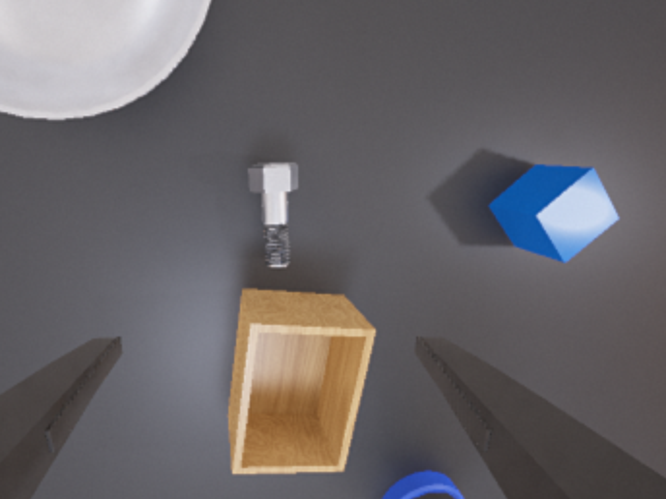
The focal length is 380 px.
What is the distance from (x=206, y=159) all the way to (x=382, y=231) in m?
0.153

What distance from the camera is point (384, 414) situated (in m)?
0.381

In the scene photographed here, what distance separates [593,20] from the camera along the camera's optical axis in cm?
33.7

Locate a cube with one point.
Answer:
[554, 209]

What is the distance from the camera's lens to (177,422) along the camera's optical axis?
0.313m

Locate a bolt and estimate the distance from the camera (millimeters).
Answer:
(275, 205), 267 millimeters

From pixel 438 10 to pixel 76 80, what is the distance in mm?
252

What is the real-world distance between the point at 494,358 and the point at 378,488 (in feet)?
0.599

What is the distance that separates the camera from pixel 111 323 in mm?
273

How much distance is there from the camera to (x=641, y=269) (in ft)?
1.401

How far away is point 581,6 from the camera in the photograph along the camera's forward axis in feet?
1.085

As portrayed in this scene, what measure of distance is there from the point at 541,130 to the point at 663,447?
1.442 feet

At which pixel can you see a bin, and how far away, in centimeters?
[295,381], 33.6 centimeters

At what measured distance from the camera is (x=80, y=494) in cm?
30.1

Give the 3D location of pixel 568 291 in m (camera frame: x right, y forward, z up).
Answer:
(0.217, 0.407, -0.042)

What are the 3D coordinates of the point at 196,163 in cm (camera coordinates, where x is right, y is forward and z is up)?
(-10.2, 26.5, 6.3)

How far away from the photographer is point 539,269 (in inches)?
15.30
